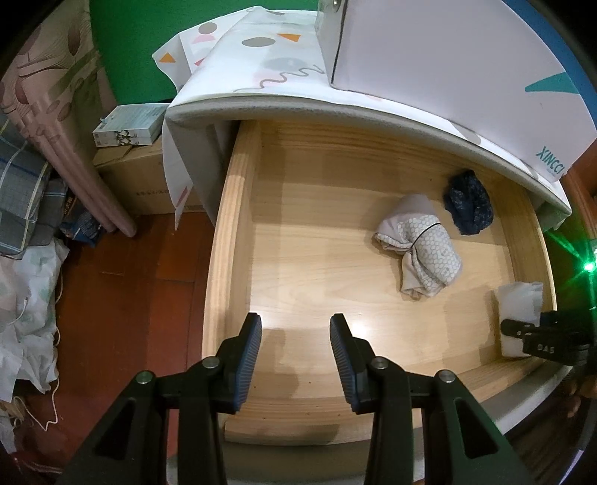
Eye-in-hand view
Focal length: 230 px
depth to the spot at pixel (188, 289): 52.9cm.
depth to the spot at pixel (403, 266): 22.1cm.
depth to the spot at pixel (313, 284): 21.9cm.
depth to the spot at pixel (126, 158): 36.7cm.
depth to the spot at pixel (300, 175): 26.2cm.
